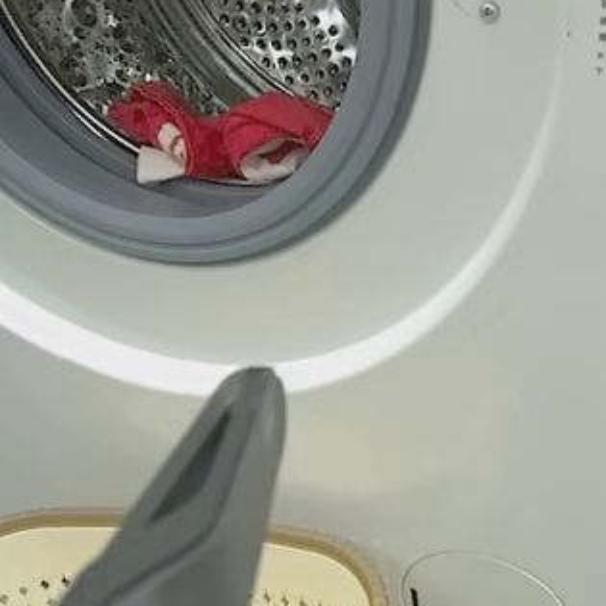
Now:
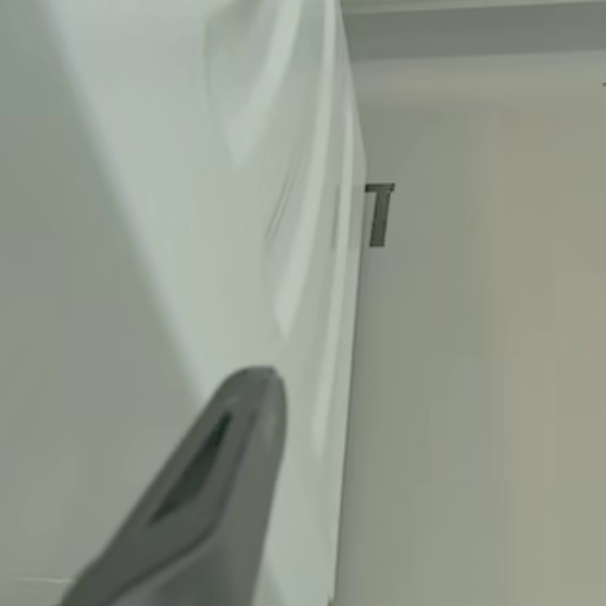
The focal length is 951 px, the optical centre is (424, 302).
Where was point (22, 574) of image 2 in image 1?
[493, 555]
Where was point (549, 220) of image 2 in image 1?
out of view
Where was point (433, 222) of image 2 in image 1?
out of view
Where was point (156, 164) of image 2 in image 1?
out of view
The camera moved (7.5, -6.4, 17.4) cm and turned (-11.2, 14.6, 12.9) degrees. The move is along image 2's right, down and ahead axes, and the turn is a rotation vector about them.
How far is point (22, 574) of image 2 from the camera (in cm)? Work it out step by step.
In image 1: (493, 555)
Lens distortion: small
With the camera's turn undone = (493, 555) rotated by (11.2, -14.6, -12.9) degrees = (285, 371)
Shift in x = 285 − 22 = 263 px
Pixels from centre = 285 − 424 = -139 px
Depth = (focal length × move right − pixels from centre × move ahead) / shift = (951 × 7.5 − (-139) × 17.4) / 263 = (7132.5 − (-2418.6)) / 263 = 9551.1 / 263 = 36.3 cm
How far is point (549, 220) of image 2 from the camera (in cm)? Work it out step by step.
In image 1: out of view, so can't triangulate
Depth by eye ≈ 71.0 cm
